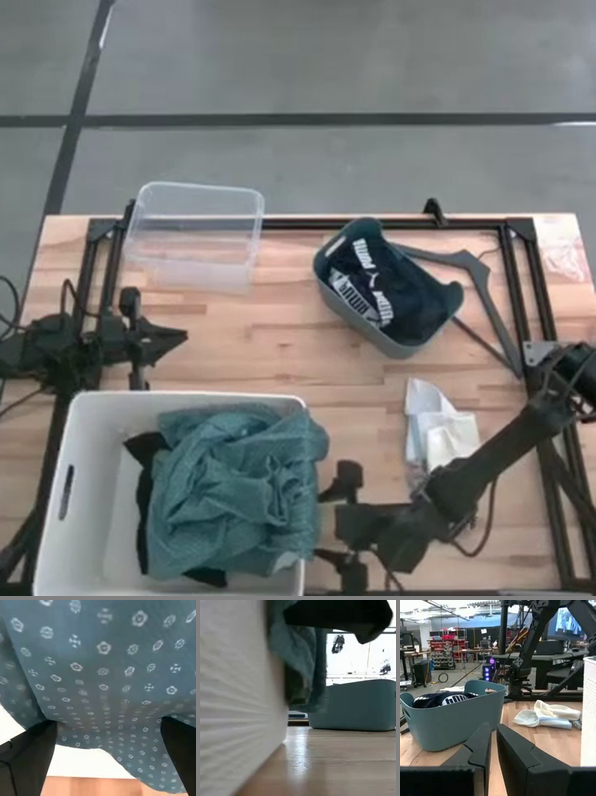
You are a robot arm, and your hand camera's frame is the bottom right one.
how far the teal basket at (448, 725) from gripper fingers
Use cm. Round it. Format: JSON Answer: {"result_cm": 26}
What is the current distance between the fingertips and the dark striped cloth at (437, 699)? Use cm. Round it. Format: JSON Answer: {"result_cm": 34}
